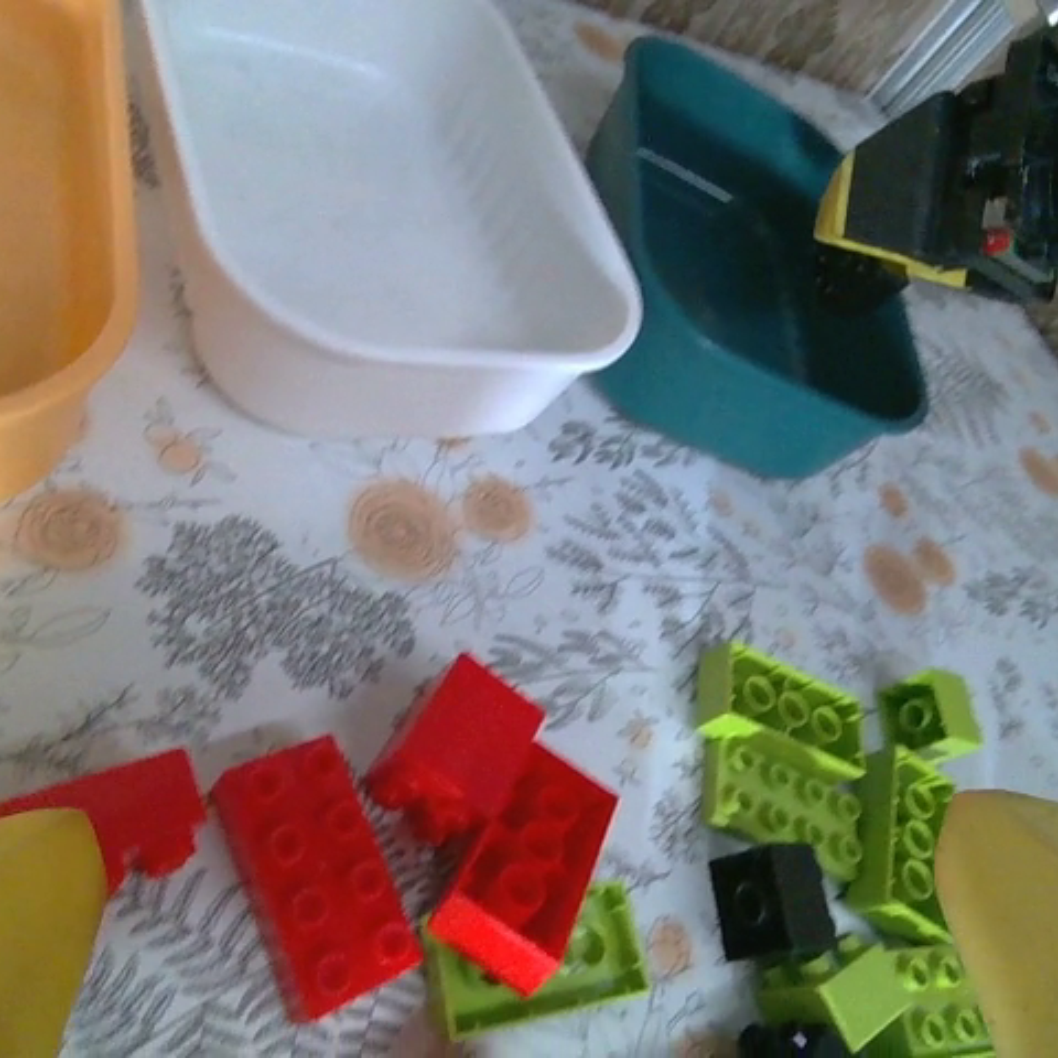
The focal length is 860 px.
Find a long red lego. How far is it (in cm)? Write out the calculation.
Position in the image: (510, 904)
Edge pixels: (477, 837), (581, 900)
Span in pixels = √((581 − 477)² + (900 − 837)²) = 122 px
Physical span ≈ 3.2 cm
Depth = focal length × physical span / span in pixels = 860 × 3.2 / 122 = 22.6 cm
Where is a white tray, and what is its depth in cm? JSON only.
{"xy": [402, 263], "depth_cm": 36.8}
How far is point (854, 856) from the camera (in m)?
0.309
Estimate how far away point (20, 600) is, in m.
0.234
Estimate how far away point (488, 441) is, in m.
0.344
